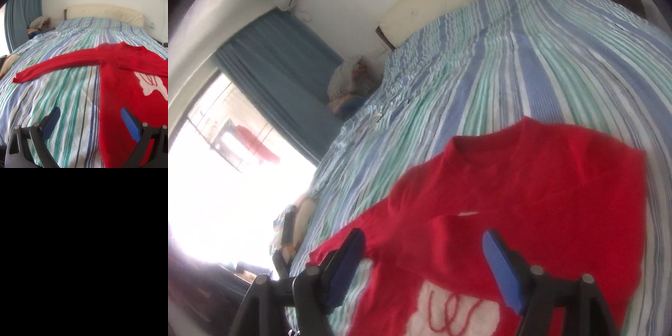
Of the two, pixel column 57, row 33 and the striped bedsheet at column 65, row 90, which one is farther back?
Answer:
Pixel column 57, row 33.
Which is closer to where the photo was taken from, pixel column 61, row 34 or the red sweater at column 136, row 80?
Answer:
The red sweater at column 136, row 80.
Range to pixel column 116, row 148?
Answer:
Approximately 86mm.
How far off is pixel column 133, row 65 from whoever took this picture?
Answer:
Approximately 227mm.
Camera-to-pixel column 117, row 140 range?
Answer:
Approximately 95mm.
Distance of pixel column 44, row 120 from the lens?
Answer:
Approximately 75mm.
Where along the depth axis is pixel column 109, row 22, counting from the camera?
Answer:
Approximately 998mm.
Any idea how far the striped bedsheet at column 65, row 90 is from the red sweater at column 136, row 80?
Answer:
Approximately 189mm.
